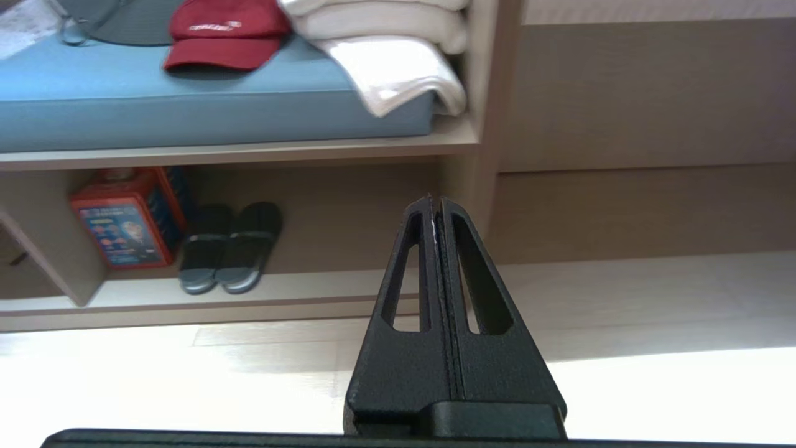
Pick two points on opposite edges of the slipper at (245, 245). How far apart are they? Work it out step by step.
True span ≈ 10.1 cm
Endpoints: (229, 238), (268, 256)
Apparent span = √((268 - 229)² + (256 - 238)²) = 43 px
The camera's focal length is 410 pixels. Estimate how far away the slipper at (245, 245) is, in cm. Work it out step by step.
Depth = focal length · true span / apparent span = 410 · 10.1 / 43 = 96.3 cm
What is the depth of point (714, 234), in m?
1.06
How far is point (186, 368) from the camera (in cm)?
81.0
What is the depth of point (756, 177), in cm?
123.0
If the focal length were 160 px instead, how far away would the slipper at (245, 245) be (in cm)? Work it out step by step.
Depth = focal length · true span / apparent span = 160 · 10.1 / 43 = 37.6 cm
